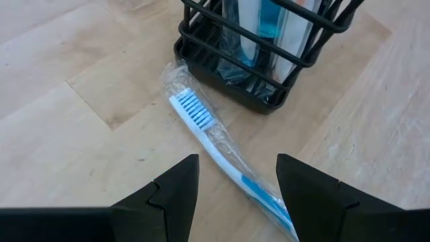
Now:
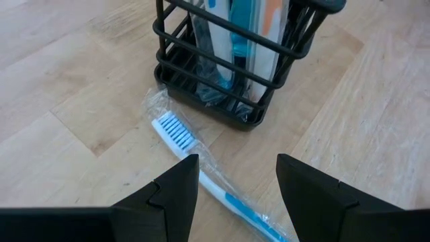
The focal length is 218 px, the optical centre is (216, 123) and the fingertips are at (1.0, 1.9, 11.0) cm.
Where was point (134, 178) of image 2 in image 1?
[150, 154]
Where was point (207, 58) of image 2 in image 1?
[233, 30]
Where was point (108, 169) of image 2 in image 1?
[123, 143]
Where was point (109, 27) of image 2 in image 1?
out of view
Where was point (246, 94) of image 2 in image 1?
[270, 74]
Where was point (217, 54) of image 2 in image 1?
[243, 26]
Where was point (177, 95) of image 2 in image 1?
[196, 72]
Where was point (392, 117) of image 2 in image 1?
[417, 110]
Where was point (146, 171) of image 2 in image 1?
[161, 148]
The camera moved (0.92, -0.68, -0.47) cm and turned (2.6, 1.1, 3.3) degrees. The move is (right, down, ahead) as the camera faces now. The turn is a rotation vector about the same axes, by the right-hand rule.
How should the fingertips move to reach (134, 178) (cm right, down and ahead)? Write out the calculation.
Match in image 1: (150, 154)
Lens distortion: small
Corrected for the turn = (150, 154) rotated by (-2.6, -1.1, -3.3) degrees = (147, 168)
Parallax in x = 147 - 134 = 13 px
Pixels from centre = 147 - 216 = -69 px
Depth = (focal length · move right - pixels from centre · move ahead) / parallax = (218 · 0.92 - (-69) · (-0.47)) / 13 = (200.56 - 32.43) / 13 = 168.13 / 13 = 12.9 cm
Right of the camera = (x - centre x) · depth / focal length = (134 - 216) · 12.9 / 218 = -4.9 cm
Down from the camera = (y - centre y) · depth / focal length = (178 - 123) · 12.9 / 218 = 3.3 cm
From the fingertips = (right, down, depth) - fingertips = (-4.9, 3.3, 12.9) - (1.0, 1.9, 11.0) = (-5.9, 1.4, 1.9) cm
Would the fingertips close on that exact spot? no
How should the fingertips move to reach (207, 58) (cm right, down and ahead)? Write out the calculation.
Match in image 1: (233, 30)
Lens distortion: small
Corrected for the turn = (233, 30) rotated by (-2.6, -1.1, -3.3) degrees = (224, 41)
Parallax in x = 224 - 207 = 17 px
Pixels from centre = 224 - 216 = 8 px
Depth = (focal length · move right - pixels from centre · move ahead) / parallax = (218 · 0.92 - 8 · (-0.47)) / 17 = (200.56 - (-3.76)) / 17 = 204.32 / 17 = 12.0 cm
Right of the camera = (x - centre x) · depth / focal length = (207 - 216) · 12.0 / 218 = -0.5 cm
Down from the camera = (y - centre y) · depth / focal length = (58 - 123) · 12.0 / 218 = -3.6 cm
From the fingertips = (right, down, depth) - fingertips = (-0.5, -3.6, 12.0) - (1.0, 1.9, 11.0) = (-1.5, -5.5, 1.0) cm
Would the fingertips close on that exact spot? no
